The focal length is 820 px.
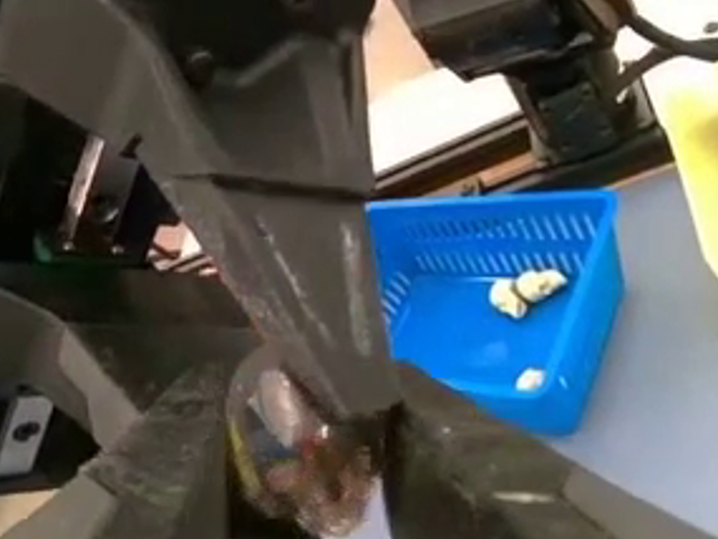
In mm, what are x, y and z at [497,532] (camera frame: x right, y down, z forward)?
(11, 22, 70)

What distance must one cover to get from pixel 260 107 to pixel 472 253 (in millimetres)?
353

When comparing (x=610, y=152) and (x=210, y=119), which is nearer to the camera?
(x=210, y=119)

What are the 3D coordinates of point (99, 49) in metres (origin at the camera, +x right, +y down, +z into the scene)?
(-0.038, -0.032, 0.114)

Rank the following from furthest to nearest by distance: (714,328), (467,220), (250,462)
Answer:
1. (467,220)
2. (714,328)
3. (250,462)

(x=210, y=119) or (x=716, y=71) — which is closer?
(x=210, y=119)

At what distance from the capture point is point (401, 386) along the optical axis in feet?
0.316

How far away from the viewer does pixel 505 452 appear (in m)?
0.079

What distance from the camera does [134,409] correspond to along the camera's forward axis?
4.77 inches

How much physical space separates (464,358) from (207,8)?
0.345 meters

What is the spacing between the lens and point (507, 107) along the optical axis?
1.827 feet

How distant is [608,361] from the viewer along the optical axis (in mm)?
412

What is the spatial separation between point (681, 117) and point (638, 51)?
0.089 meters

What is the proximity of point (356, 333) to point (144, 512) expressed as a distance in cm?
4.5

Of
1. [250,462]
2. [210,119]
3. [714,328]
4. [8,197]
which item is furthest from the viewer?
[714,328]

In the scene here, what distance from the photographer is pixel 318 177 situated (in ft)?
0.394

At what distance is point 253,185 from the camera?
11.3 cm

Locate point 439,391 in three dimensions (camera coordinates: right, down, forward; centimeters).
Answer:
(0.8, 1.4, 9.4)

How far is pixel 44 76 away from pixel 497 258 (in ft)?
1.202

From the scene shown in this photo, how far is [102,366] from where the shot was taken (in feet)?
0.419

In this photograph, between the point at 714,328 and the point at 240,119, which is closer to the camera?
the point at 240,119

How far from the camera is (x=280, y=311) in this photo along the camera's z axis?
10.1cm

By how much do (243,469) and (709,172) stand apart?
0.363 meters
